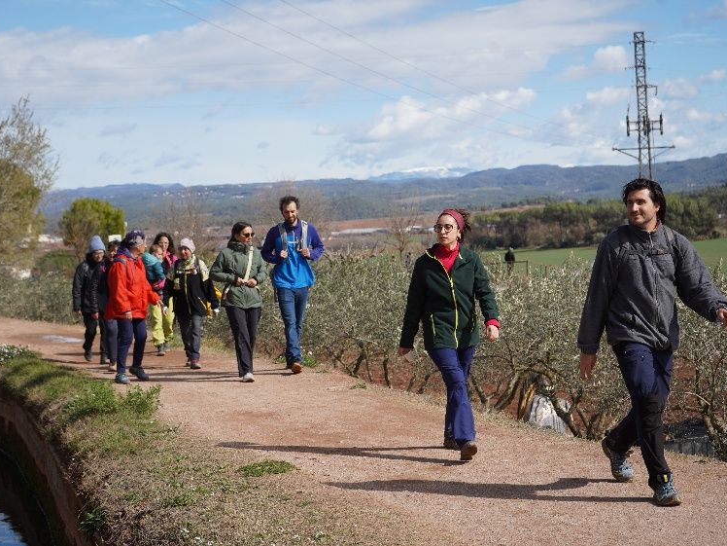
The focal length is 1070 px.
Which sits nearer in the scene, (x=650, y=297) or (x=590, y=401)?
(x=650, y=297)

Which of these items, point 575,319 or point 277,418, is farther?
point 575,319

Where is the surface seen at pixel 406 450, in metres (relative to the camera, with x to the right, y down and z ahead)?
(0.37, 1.51, 9.14)

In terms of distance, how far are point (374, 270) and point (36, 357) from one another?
22.4ft

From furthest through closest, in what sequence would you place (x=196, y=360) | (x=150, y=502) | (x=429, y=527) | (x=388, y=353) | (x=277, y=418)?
1. (x=388, y=353)
2. (x=196, y=360)
3. (x=277, y=418)
4. (x=150, y=502)
5. (x=429, y=527)

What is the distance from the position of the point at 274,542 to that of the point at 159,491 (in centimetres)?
194

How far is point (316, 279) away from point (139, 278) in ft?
24.8

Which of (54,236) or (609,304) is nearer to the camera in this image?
(609,304)

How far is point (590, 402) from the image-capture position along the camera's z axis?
17418 millimetres

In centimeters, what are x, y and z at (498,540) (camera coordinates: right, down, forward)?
(80, 158, 633)

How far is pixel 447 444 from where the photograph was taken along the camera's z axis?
9.04m

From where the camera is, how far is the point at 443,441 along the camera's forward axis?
9.38 meters

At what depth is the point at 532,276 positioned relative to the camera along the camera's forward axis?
18.9 m

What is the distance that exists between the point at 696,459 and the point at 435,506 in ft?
8.50

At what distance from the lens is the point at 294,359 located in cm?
1391

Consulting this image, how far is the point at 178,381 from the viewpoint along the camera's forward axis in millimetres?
13895

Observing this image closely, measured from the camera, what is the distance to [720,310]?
679 cm

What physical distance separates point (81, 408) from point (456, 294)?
5.03 metres

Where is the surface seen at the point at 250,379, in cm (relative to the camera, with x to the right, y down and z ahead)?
(-142, 133, 1341)

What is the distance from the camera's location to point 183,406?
11814mm

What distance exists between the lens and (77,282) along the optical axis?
53.3 ft

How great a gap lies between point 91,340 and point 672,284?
38.7 ft

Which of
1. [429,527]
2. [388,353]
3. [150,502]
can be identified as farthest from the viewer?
[388,353]
